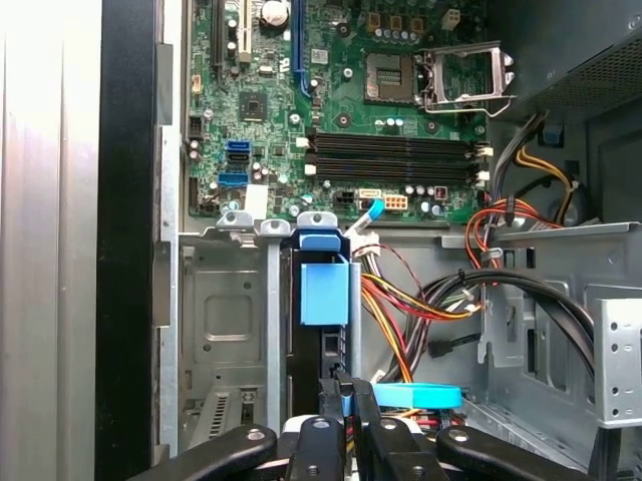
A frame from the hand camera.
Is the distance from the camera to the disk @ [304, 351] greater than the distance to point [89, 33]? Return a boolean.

false

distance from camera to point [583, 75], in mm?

It's 263 millimetres away.

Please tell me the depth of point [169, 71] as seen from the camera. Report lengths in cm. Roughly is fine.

Estimated at 15 centimetres.

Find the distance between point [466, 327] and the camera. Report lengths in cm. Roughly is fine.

The camera is 34 centimetres from point [466, 327].

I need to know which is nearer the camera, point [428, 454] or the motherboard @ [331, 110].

Should be point [428, 454].

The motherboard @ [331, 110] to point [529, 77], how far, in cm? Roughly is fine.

roughly 15 centimetres

